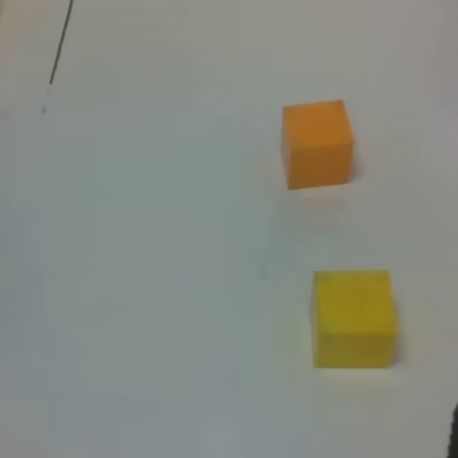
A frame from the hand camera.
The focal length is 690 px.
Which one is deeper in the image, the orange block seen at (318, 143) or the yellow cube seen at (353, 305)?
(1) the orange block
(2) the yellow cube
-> (1)
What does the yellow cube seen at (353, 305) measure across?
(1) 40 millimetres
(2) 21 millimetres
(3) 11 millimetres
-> (1)
